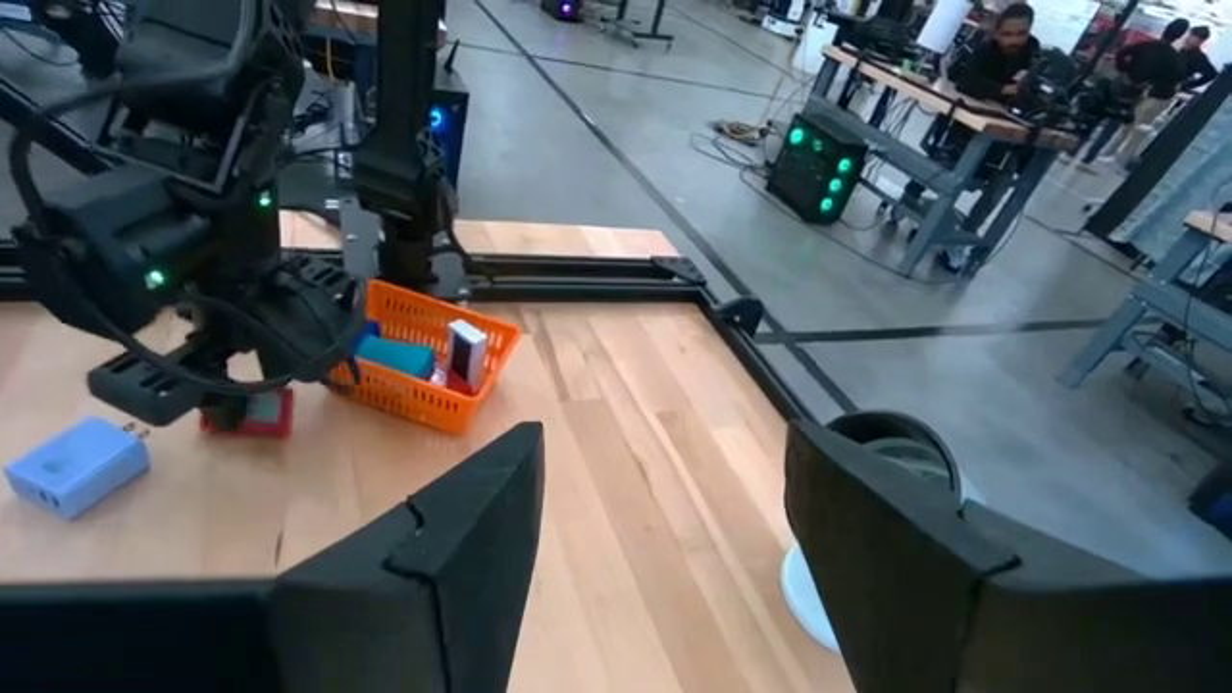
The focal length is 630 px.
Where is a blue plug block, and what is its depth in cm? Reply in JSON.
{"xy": [97, 455], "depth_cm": 40.5}
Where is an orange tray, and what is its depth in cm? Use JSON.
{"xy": [412, 316], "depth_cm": 59.2}
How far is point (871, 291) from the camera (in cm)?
305.0
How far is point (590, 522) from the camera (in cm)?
49.6
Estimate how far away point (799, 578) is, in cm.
49.2
